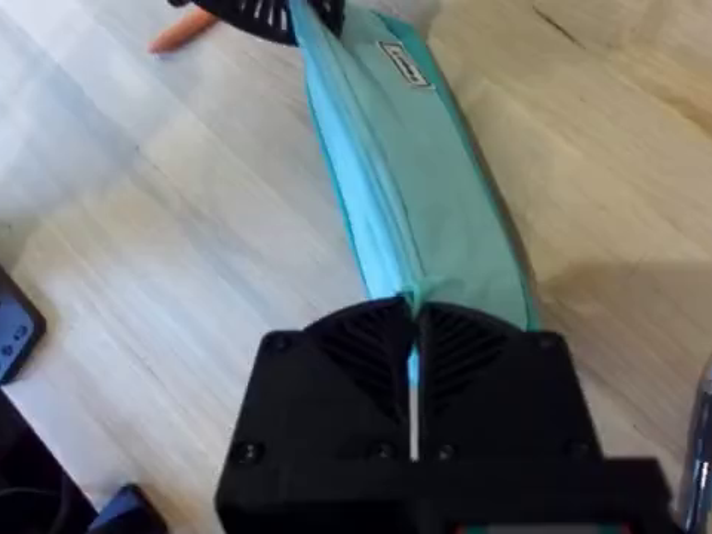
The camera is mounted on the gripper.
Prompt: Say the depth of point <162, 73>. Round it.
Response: The camera is 0.39 meters from point <162, 73>.

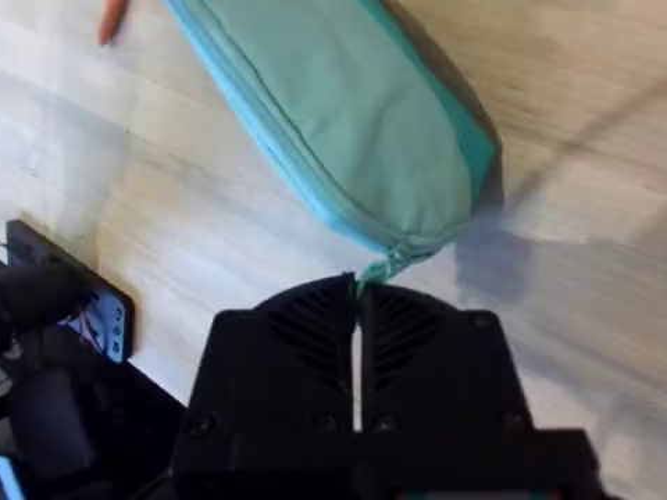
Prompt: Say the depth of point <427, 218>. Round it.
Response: The camera is 0.21 meters from point <427, 218>.

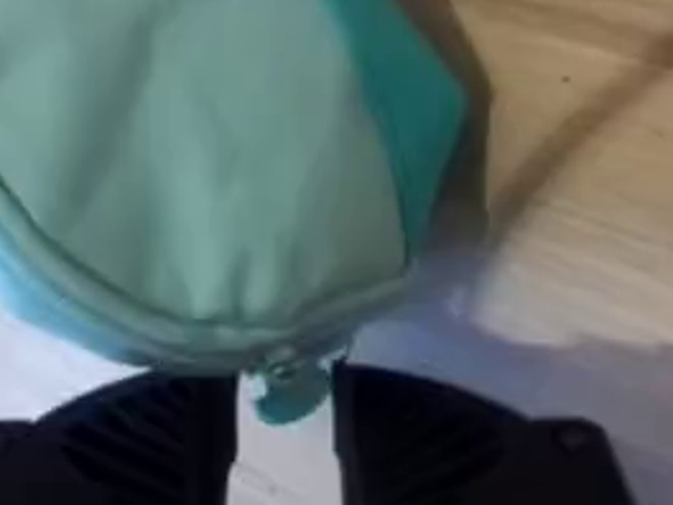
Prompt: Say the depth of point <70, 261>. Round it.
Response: The camera is 0.17 meters from point <70, 261>.

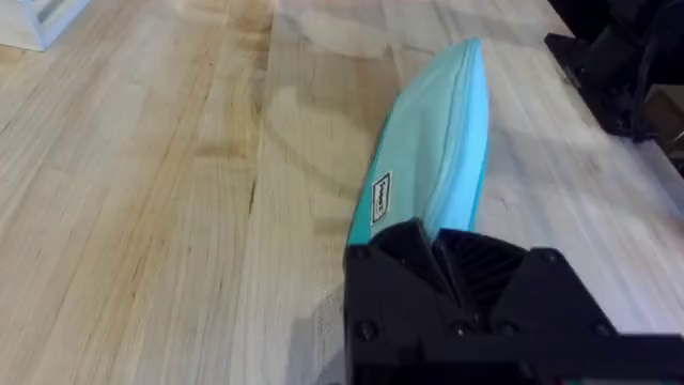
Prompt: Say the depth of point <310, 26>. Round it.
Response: The camera is 0.44 meters from point <310, 26>.

